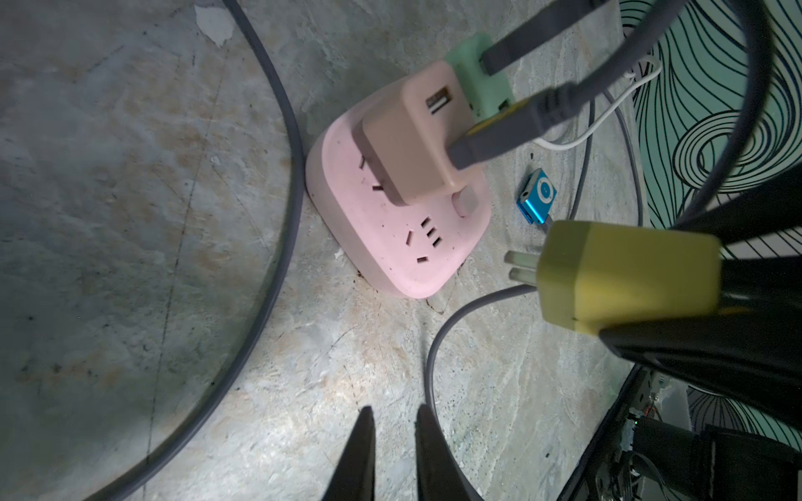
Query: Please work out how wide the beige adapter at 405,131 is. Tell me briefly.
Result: The true width of the beige adapter at 405,131 is 2.0 in.
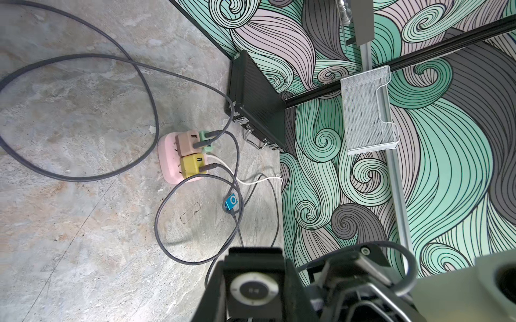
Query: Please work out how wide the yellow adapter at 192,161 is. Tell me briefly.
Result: The true width of the yellow adapter at 192,161 is 1.4 in.
